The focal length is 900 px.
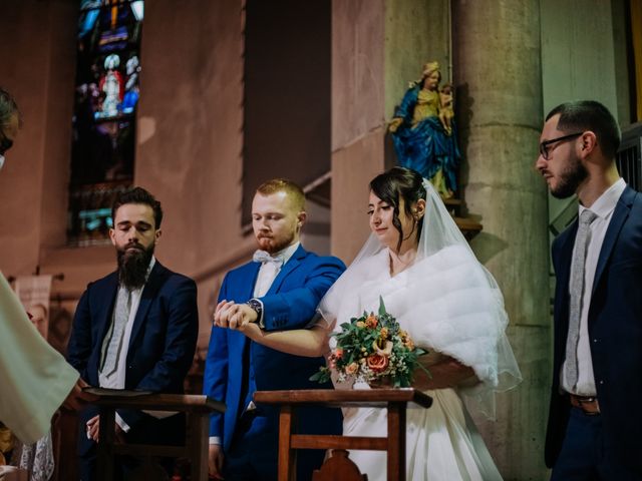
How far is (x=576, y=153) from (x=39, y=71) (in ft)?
27.9

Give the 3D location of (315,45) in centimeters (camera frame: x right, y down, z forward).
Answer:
(-5, -188, 873)

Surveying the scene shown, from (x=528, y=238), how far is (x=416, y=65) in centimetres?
160

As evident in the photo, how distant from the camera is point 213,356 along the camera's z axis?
4141 mm

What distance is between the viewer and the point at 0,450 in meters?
6.80

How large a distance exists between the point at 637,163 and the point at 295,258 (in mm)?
3049

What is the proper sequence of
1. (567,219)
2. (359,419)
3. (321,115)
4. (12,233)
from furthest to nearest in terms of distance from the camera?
(12,233) > (321,115) > (567,219) > (359,419)

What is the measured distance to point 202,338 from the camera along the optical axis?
9.01 metres

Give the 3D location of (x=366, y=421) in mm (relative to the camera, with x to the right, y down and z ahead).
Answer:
(185, 736, 3678)

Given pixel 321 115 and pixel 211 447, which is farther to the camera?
pixel 321 115

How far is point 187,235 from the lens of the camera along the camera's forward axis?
9.59m

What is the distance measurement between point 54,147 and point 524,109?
6.07 meters

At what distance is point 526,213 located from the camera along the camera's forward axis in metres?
6.27

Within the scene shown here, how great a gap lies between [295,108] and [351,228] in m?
2.29

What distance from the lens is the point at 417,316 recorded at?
3576 mm

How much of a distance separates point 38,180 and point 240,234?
107 inches

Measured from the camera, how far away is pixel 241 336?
13.3 feet

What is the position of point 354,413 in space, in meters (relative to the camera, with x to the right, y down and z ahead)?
(0.14, 0.72, 3.77)

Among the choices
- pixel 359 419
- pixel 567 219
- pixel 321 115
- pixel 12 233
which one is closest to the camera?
pixel 359 419

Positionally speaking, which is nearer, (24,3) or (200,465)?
(200,465)

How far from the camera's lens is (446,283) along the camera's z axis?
142 inches

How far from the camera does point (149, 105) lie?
33.3ft
